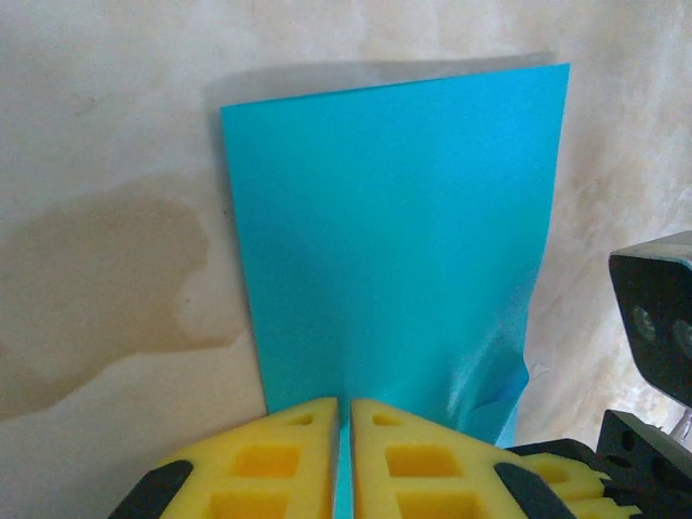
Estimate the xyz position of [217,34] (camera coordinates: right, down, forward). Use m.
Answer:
(-0.016, -0.031, 0.057)

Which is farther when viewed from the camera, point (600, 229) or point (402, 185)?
point (600, 229)

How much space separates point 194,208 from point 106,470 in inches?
1.66

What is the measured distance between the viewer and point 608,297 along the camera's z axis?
196mm

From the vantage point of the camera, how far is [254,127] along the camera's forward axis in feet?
0.205

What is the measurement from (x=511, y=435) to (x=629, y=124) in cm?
12.5

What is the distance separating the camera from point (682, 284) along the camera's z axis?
0.102 meters

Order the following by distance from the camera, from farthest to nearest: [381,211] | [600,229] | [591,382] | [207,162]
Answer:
1. [591,382]
2. [600,229]
3. [381,211]
4. [207,162]

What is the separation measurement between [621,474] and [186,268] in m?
0.129

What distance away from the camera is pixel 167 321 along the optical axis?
6.4cm

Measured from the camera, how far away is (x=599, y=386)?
0.228 m

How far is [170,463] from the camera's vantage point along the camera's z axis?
6.4 cm

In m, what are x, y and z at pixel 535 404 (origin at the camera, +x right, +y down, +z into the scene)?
(0.081, 0.058, 0.174)

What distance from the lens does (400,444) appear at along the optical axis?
0.070 meters

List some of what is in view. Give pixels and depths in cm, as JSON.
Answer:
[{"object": "brownish stain", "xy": [97, 282], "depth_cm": 5.6}, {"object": "worktop", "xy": [97, 130], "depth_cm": 5.1}]

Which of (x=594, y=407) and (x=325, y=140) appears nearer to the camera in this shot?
(x=325, y=140)

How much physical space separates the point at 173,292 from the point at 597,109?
14.2 centimetres

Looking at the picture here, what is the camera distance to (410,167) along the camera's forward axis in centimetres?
8.5
